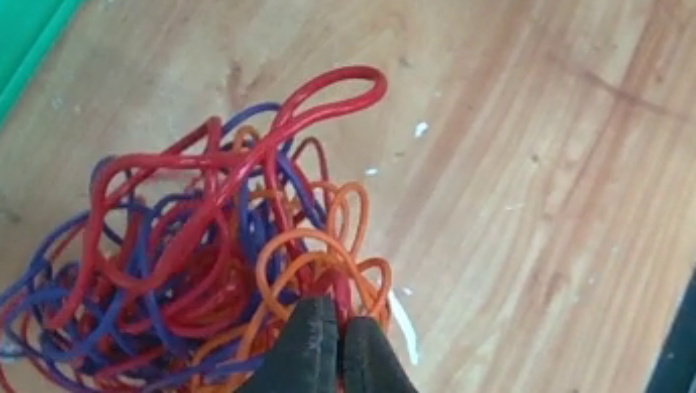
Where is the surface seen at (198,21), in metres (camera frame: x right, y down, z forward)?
(-0.052, -0.060, 0.303)

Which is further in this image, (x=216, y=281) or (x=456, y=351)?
(x=456, y=351)

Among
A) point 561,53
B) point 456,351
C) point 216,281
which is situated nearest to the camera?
point 216,281

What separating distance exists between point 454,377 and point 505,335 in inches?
1.06

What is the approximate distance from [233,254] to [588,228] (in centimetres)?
20.9

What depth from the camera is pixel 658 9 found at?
0.379 metres

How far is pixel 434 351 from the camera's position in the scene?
1.056 ft

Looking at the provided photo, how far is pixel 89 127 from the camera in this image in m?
0.285

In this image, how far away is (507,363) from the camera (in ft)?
1.090

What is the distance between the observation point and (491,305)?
0.332 metres

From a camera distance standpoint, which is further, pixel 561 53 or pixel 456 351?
pixel 561 53

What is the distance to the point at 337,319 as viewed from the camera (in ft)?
0.448

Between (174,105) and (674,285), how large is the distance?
0.219 metres

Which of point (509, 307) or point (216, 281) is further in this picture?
point (509, 307)

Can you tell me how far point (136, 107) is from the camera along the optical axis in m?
0.291

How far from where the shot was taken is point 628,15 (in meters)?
0.372

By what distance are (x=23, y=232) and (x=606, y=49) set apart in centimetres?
24.1

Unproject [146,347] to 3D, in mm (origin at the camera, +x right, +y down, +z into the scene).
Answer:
(-44, 33, 189)

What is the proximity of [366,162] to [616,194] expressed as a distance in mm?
112

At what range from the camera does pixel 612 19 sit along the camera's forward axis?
369mm

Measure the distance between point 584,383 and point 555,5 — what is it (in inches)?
6.06

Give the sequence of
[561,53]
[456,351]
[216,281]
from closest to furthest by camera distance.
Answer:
1. [216,281]
2. [456,351]
3. [561,53]

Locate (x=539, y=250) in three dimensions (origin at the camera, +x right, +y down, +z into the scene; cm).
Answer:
(7.5, 2.2, 34.3)
